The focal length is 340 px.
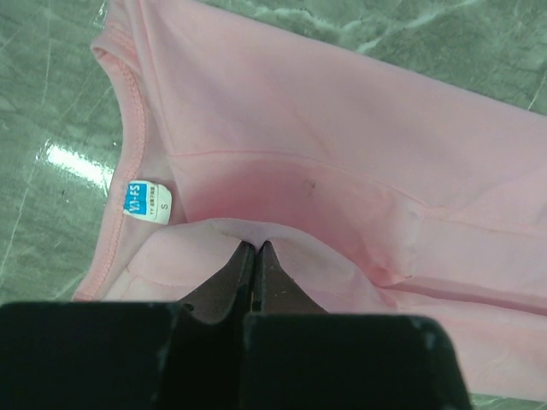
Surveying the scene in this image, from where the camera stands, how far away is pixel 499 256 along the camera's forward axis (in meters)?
0.278

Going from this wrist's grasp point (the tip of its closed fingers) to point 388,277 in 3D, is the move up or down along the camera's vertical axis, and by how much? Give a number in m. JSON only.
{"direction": "down", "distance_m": 0.037}

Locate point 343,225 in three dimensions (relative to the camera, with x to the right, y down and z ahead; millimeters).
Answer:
(51, 13, 241)

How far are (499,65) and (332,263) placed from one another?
0.174 m

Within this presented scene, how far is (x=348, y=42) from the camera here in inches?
7.91

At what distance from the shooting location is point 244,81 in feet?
0.647

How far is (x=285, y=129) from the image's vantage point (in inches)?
8.31

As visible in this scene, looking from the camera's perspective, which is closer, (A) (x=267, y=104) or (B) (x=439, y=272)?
(A) (x=267, y=104)

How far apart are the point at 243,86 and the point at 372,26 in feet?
0.282

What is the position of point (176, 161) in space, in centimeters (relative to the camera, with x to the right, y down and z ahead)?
(-5.8, -2.8, 20.2)

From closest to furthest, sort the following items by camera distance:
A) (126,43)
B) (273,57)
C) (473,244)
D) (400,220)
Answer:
(126,43), (273,57), (400,220), (473,244)

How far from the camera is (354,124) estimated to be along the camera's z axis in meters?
0.218

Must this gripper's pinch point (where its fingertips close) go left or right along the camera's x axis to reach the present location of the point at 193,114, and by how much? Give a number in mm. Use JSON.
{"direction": "left", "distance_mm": 40}

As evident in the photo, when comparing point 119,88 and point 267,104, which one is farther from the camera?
point 267,104

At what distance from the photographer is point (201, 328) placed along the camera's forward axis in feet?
0.142

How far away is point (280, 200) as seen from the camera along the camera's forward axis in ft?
0.751

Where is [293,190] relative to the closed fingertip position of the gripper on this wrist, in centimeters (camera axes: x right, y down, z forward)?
(2.0, -2.9, 7.9)

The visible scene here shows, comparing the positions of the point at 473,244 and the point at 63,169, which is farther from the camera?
the point at 473,244

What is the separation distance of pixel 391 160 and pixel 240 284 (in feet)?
0.572

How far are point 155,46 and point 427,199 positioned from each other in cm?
20.5

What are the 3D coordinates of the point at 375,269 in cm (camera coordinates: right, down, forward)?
(7.9, 4.8, 25.6)

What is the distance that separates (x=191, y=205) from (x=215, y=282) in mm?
128

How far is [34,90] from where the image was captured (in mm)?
183

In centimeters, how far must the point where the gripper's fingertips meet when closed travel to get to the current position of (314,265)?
6.3

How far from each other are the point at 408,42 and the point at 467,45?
0.042 meters

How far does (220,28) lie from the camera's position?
0.184m

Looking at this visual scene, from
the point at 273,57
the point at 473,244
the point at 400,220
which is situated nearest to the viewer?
the point at 273,57
